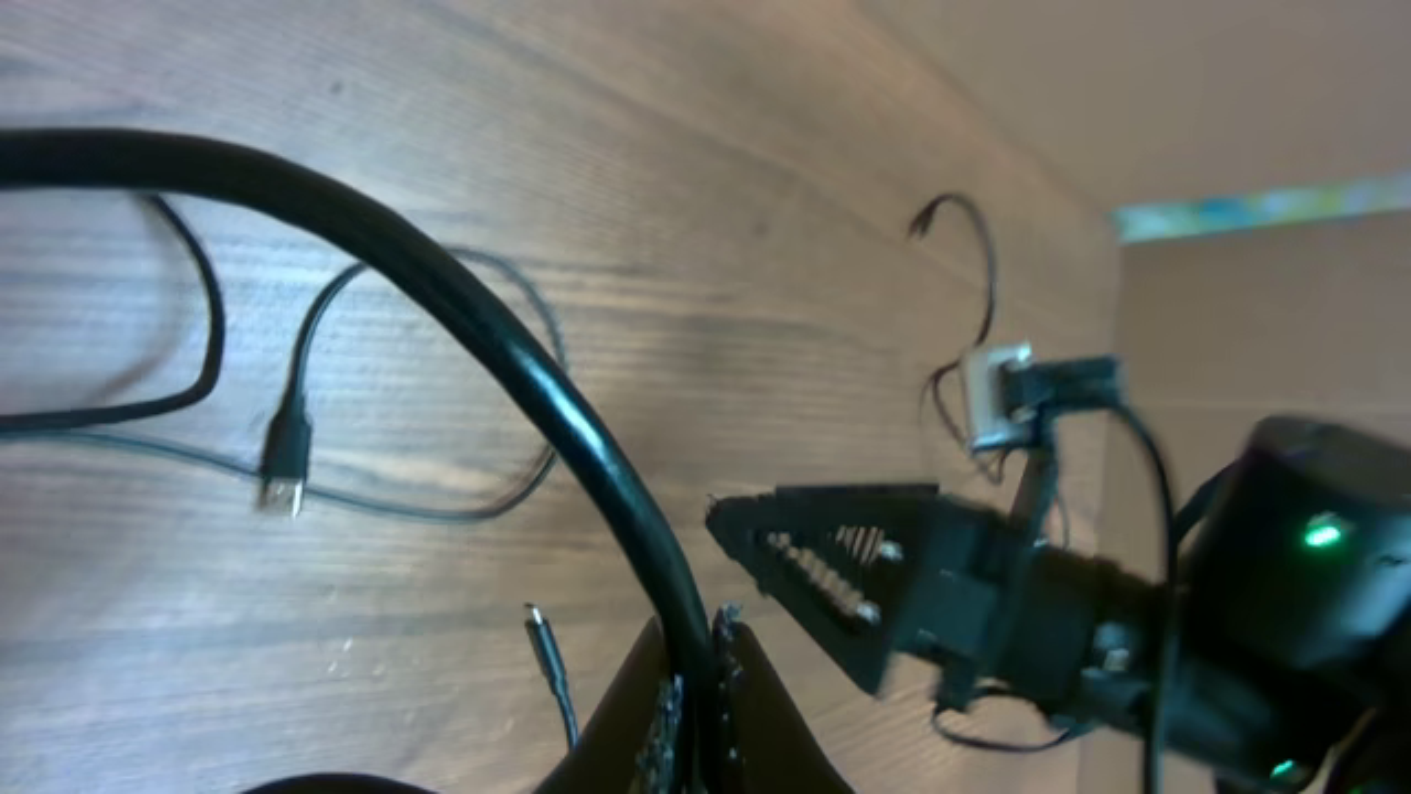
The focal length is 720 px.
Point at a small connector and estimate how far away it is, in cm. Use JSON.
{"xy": [292, 431], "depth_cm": 29.2}
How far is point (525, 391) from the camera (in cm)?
7.1
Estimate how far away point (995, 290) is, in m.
0.701
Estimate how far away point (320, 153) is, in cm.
29.7
